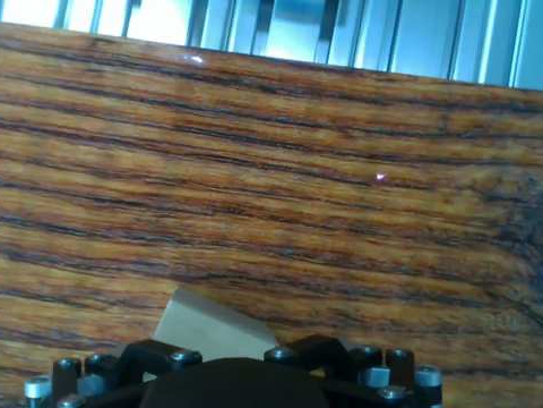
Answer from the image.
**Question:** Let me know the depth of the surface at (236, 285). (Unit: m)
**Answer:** 0.311

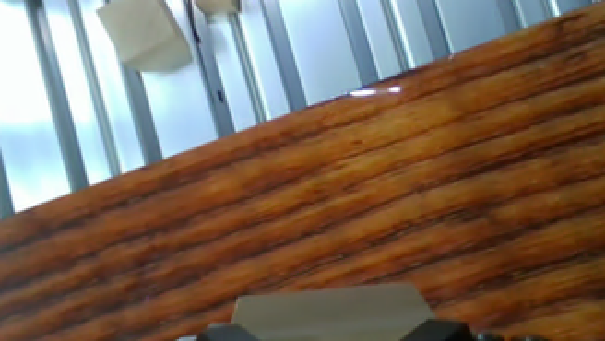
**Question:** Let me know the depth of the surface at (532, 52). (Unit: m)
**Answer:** 0.421

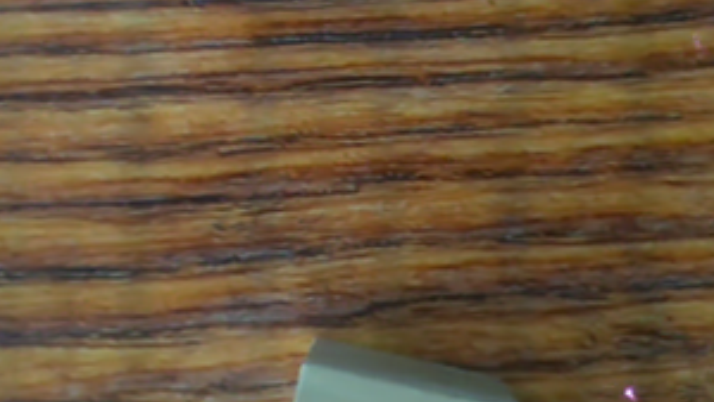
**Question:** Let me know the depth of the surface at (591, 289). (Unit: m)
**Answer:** 0.341

